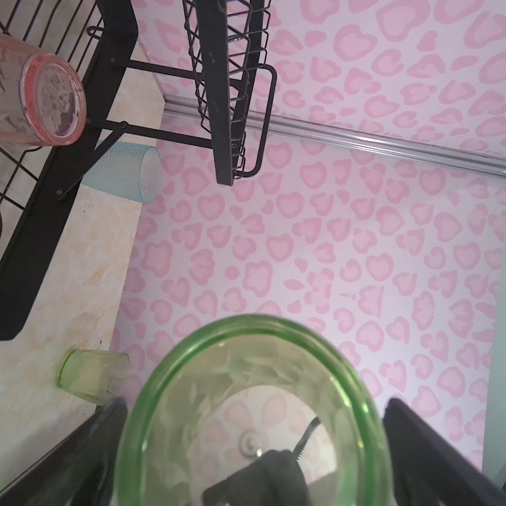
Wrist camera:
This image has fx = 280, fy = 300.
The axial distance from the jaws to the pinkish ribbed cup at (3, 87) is 16.5 cm.
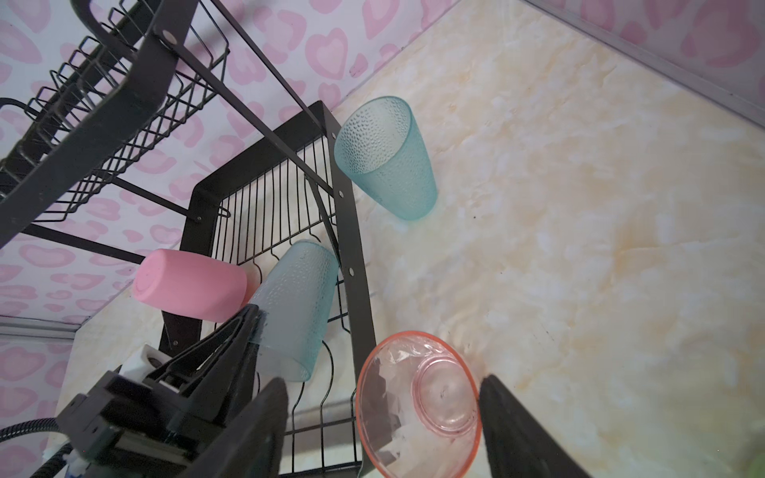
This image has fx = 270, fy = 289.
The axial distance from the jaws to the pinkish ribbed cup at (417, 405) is 9.5 cm.
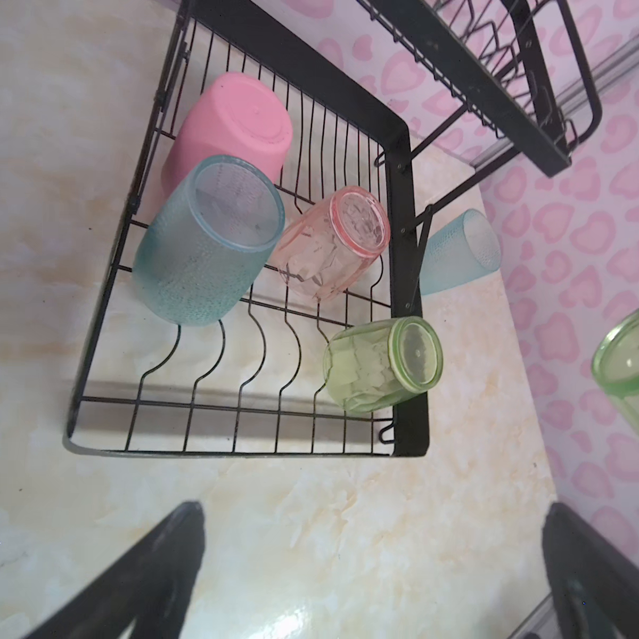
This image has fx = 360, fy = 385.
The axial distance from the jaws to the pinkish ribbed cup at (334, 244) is 23.4 cm.
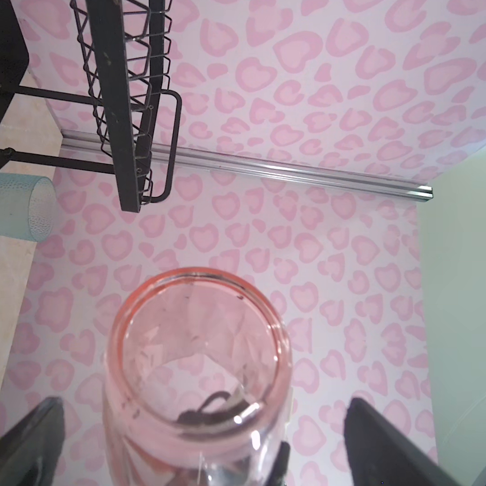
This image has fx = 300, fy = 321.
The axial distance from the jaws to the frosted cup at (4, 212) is 27.0 cm.
